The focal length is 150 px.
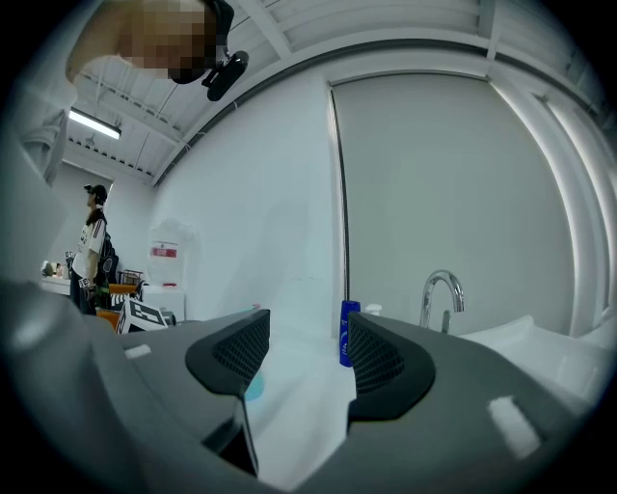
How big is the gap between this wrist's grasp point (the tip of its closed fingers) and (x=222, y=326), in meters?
0.059

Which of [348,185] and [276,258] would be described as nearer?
[276,258]

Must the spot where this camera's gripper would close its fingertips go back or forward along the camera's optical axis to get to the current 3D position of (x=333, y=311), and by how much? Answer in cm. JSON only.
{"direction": "forward", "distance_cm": 33.0}

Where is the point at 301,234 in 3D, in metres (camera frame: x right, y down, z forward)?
(-0.030, -0.033, 0.526)

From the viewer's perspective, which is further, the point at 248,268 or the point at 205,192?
the point at 205,192

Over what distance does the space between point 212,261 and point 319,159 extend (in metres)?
0.752

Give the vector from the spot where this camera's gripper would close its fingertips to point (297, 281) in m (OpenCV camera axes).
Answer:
(-0.036, 0.077, 0.393)

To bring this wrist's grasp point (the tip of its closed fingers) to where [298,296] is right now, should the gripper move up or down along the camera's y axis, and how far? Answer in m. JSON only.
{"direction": "down", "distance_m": 0.129}

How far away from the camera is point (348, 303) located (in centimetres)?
34.5

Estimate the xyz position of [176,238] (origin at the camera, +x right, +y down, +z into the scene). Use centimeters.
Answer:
(-91.8, -3.7, 80.5)

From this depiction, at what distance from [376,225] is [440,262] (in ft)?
0.950

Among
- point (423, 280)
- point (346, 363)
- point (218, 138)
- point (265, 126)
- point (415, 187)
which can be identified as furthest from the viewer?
point (218, 138)

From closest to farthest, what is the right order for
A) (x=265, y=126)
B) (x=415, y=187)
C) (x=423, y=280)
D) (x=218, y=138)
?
(x=423, y=280), (x=415, y=187), (x=265, y=126), (x=218, y=138)

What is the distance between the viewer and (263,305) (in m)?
0.539

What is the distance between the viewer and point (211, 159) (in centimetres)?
101.3

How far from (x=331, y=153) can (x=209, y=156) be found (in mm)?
1180

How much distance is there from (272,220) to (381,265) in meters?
0.474

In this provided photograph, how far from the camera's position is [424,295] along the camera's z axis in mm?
290

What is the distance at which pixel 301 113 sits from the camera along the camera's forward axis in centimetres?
67.2

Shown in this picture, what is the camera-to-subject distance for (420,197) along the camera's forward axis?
1.644 feet

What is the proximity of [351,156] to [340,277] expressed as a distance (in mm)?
586

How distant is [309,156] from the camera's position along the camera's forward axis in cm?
57.9

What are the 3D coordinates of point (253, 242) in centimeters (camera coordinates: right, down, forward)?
(-24.8, -0.6, 61.6)

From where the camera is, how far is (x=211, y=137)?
1.185 meters

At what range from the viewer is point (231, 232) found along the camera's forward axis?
69.0 cm

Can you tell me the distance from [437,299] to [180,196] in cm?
209.7
